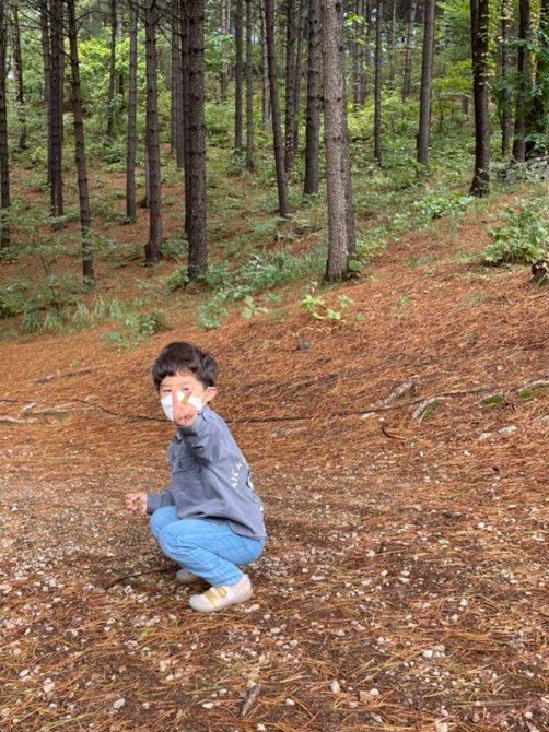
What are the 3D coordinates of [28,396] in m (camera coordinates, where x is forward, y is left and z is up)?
(7.16, 2.71, -0.33)

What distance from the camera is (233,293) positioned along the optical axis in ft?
33.2

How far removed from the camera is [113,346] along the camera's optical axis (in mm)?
8853

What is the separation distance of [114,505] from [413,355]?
294cm

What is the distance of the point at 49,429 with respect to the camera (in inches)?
240

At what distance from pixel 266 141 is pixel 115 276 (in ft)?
47.0

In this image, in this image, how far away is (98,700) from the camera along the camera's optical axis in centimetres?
204

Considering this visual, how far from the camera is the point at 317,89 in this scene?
1845 centimetres

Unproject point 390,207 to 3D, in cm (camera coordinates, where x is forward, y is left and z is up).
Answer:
(1466, -251, 346)

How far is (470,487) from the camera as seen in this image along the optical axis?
3664 mm

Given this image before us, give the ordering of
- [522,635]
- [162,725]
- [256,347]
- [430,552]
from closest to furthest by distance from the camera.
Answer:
[162,725]
[522,635]
[430,552]
[256,347]

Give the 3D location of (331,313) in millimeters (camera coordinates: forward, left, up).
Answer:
(6855, -579, 543)

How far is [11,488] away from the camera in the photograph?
4.32 meters

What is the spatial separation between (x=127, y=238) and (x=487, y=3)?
1054cm

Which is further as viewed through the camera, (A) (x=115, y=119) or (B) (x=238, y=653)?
(A) (x=115, y=119)

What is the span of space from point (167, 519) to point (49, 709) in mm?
885

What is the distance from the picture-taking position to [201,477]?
8.80ft

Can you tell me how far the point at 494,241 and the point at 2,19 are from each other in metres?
17.8

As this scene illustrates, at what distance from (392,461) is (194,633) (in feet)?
7.09

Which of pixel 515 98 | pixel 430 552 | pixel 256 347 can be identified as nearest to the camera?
pixel 430 552

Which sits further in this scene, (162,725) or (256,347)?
(256,347)

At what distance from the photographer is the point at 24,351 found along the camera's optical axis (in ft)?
32.1

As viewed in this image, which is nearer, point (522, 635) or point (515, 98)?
point (522, 635)
